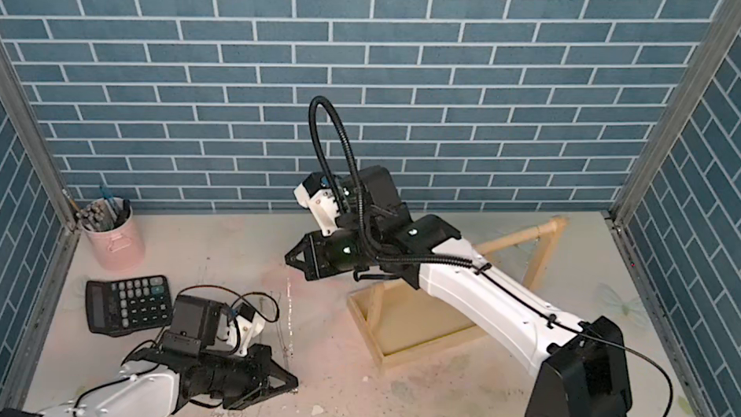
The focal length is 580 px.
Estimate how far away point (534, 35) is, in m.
0.96
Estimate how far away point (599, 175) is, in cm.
120.1
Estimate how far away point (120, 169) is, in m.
1.18
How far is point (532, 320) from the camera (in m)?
0.58
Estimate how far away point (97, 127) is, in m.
1.10
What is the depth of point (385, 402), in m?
0.96
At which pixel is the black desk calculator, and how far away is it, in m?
(116, 306), 1.051 m
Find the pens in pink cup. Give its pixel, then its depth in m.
(109, 212), 1.088 m
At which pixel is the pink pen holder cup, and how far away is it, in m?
(120, 248), 1.071 m
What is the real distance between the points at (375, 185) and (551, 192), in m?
0.68
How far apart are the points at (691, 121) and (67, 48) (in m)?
1.11
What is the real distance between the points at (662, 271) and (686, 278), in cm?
7.3
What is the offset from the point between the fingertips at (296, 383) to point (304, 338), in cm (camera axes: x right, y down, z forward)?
0.6, -4.7, 16.6
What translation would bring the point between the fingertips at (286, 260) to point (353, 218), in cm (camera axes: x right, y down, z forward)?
9.5, -5.2, -14.6
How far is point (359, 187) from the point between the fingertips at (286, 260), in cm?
22.3
